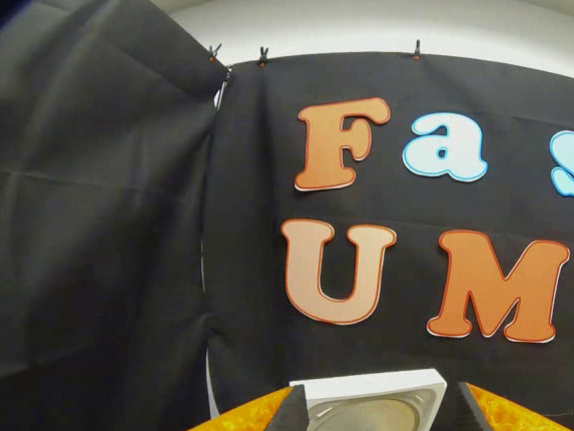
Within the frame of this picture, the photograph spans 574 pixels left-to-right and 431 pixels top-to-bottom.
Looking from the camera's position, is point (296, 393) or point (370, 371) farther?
point (370, 371)

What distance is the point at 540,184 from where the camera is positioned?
0.651 metres

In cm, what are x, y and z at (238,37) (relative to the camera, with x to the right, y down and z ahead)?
(-26.0, -83.0, 113.4)

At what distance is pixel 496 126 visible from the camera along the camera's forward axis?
0.731m

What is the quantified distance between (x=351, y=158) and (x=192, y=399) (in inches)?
36.54

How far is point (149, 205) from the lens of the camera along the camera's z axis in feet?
2.621

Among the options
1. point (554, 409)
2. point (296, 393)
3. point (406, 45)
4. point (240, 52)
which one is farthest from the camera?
point (240, 52)

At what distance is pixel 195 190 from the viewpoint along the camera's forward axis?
0.981 metres

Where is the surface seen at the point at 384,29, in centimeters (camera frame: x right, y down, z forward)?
(28.4, -79.6, 96.5)

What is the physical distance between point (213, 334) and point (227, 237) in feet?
1.103

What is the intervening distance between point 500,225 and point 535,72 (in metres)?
0.638

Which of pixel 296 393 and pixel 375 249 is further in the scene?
pixel 375 249

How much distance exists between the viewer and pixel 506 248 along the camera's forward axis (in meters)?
0.654

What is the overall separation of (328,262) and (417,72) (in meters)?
0.713

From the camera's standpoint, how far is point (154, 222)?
2.676 ft

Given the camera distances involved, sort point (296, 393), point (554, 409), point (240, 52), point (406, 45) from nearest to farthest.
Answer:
1. point (296, 393)
2. point (554, 409)
3. point (406, 45)
4. point (240, 52)

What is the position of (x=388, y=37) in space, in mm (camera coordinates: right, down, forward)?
(295, -741, 950)

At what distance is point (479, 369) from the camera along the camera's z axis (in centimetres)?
61.2

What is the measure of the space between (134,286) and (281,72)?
2.851 feet

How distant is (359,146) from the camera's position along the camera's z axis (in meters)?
0.862

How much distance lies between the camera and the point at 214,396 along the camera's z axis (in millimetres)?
879

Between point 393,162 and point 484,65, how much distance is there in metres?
0.516

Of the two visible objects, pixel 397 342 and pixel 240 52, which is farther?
pixel 240 52
